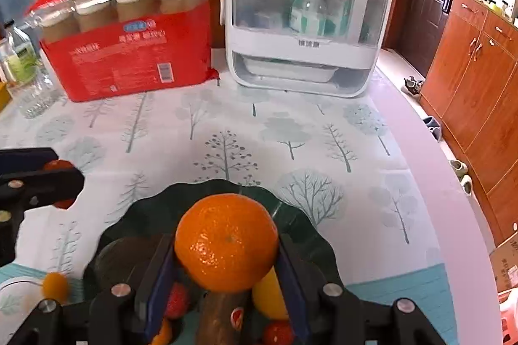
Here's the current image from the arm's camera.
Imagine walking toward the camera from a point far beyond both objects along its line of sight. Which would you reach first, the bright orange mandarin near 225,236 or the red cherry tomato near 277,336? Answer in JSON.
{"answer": "the red cherry tomato"}
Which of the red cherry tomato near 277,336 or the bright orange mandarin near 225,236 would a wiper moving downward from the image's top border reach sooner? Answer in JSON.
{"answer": "the bright orange mandarin"}
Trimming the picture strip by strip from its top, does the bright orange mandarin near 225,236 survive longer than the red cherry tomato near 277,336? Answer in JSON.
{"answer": "no"}
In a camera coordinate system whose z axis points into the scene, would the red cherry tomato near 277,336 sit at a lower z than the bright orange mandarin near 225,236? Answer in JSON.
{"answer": "no"}
